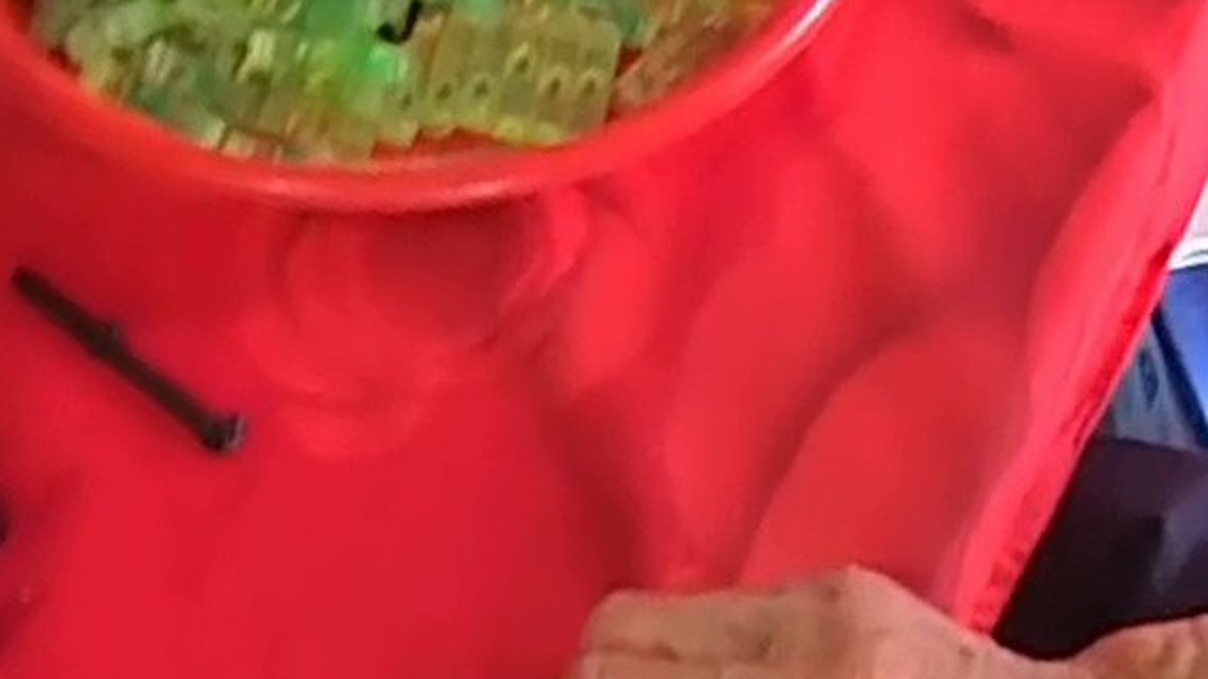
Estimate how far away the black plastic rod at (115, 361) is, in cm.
40.4
